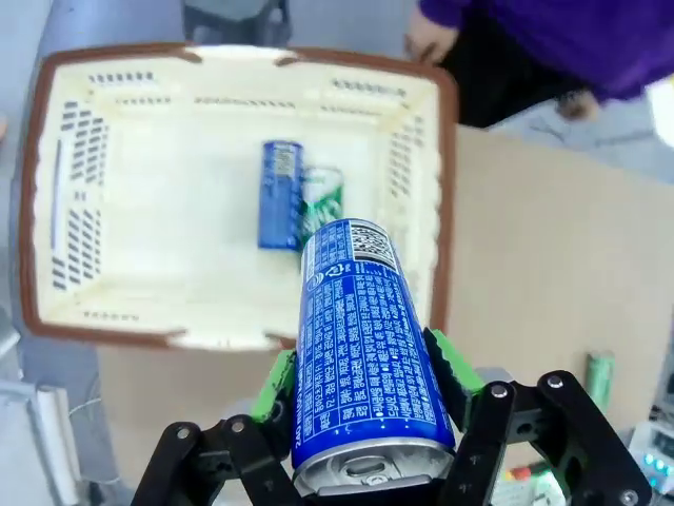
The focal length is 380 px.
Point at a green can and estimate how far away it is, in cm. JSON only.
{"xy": [321, 181], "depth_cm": 45.2}
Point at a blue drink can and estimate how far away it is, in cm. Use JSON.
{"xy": [371, 426], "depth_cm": 8.9}
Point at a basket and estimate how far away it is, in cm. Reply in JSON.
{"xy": [139, 252], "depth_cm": 45.8}
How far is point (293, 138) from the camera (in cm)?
48.2
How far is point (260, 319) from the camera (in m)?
0.38
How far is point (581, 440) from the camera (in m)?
0.07
